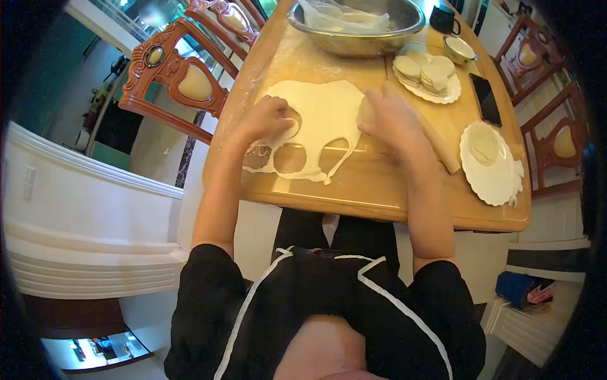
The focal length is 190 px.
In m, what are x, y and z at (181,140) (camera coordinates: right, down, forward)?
(-1.169, -0.487, 1.611)

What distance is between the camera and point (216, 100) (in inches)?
29.24

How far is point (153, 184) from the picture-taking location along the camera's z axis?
1064 mm

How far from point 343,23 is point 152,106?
0.627m

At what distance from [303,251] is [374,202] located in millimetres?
158

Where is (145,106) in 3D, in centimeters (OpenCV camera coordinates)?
(-52.2, -28.3, 45.4)

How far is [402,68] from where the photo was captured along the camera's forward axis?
320 millimetres

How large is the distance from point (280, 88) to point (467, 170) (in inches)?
18.34

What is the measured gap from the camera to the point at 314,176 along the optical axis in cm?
36.7

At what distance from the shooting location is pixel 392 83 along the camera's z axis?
1.165 ft

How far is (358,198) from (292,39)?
52.9 centimetres

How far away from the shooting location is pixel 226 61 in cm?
74.2

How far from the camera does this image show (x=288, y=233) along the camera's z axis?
662 millimetres

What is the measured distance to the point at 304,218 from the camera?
68.5 cm

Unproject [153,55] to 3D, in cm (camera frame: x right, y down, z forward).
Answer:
(-54.4, -49.9, 42.6)

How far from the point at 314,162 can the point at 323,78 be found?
0.225m

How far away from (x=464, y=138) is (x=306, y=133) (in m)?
0.343

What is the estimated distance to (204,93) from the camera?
0.684 metres
